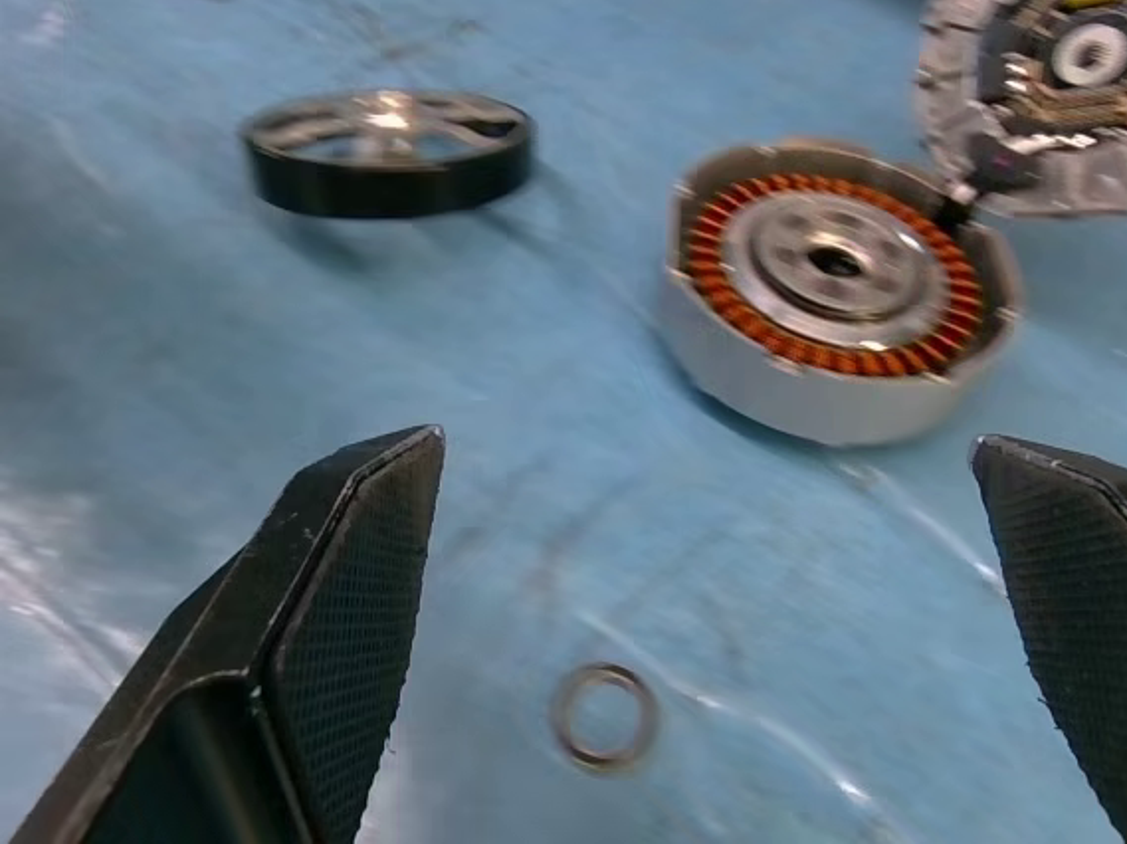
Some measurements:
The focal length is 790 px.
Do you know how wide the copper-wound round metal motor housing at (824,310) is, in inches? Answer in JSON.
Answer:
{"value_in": 3.4}
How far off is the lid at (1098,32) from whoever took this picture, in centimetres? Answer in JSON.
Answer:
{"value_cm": 19.9}
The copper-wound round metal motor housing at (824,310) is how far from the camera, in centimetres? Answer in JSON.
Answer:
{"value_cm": 19.0}
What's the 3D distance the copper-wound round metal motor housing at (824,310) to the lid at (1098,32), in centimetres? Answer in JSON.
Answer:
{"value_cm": 10.4}
